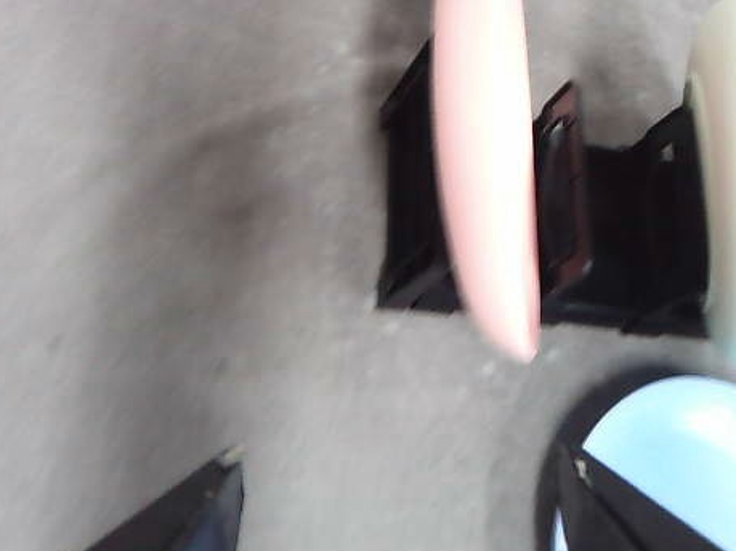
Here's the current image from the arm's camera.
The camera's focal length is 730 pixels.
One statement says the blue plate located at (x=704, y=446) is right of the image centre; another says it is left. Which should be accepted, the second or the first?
the first

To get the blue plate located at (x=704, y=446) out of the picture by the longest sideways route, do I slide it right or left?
left

